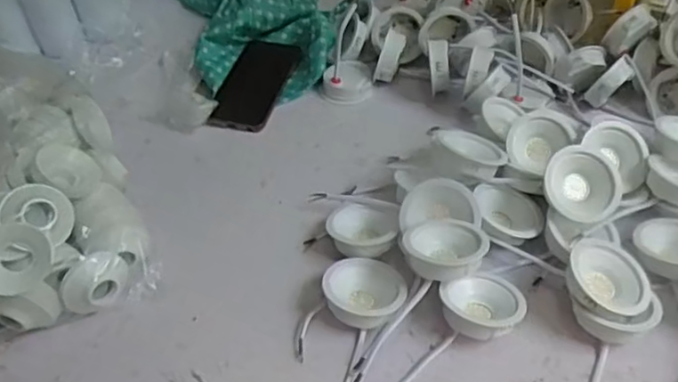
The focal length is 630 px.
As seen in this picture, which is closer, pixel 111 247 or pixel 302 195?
pixel 111 247

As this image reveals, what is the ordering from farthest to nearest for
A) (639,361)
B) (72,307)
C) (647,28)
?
(647,28), (72,307), (639,361)

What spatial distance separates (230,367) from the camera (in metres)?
0.534

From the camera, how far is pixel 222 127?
0.745m

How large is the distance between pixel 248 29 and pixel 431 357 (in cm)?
50.8

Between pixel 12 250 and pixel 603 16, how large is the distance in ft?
2.371

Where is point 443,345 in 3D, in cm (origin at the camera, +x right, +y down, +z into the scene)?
(8.9, 13.0, 53.1)

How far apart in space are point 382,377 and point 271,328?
4.22 inches

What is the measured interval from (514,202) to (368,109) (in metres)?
0.227

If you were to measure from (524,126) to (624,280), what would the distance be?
185mm

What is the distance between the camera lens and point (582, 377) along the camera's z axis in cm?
50.0

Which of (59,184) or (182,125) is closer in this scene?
(59,184)

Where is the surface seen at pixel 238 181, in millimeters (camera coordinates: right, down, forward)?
(-109, -11, 694)

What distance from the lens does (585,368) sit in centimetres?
50.5

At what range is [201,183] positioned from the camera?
69.0cm

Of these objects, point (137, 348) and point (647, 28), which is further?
point (647, 28)

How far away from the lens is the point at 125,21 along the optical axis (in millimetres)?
900

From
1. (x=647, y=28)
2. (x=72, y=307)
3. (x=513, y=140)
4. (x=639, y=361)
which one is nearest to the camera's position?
(x=639, y=361)

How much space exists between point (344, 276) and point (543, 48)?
0.379 meters

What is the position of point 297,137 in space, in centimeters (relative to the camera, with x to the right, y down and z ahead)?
(-4.8, -6.3, 73.7)

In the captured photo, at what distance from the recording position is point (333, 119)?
0.748 meters

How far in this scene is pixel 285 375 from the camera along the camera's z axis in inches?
20.46

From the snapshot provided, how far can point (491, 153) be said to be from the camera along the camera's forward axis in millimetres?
609
